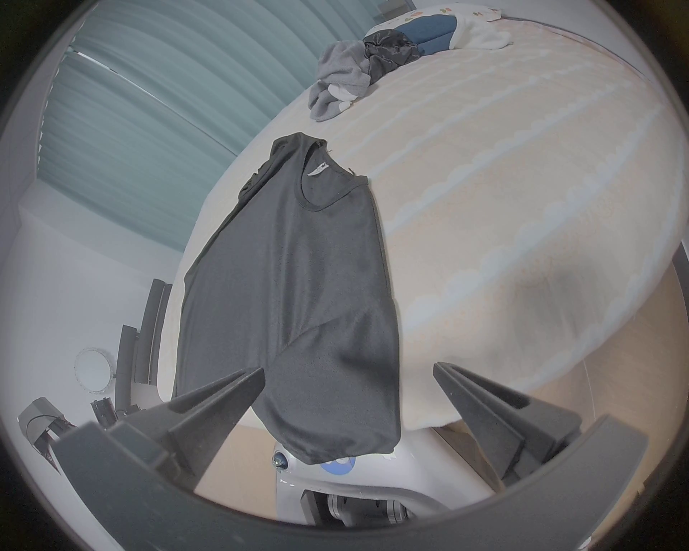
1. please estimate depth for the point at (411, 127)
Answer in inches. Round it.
7 in
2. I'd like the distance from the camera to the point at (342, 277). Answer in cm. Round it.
16 cm
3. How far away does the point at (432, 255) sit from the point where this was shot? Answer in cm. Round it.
12 cm
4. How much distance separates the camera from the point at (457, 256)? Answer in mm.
114 mm
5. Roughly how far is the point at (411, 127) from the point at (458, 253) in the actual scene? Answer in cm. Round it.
18 cm
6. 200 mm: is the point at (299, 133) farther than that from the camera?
Yep
